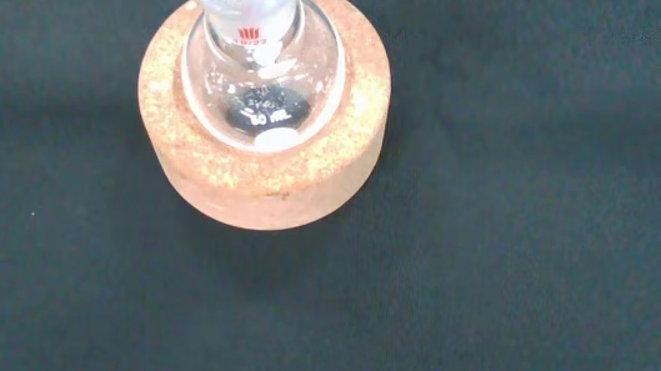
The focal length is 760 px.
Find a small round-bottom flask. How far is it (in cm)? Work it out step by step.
Position in the image: (263, 63)
Edges: (184, 49), (338, 35)
Size in the image = √((338 − 184)² + (49 − 35)²) = 155 px
Physical size ≈ 4.6 cm
Distance = focal length × physical size / size in the image = 760 × 4.6 / 155 = 22.6 cm
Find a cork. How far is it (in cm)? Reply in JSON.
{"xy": [245, 189], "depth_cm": 22.4}
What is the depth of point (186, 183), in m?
0.235
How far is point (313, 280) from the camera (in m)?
0.242
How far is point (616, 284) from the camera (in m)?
0.237
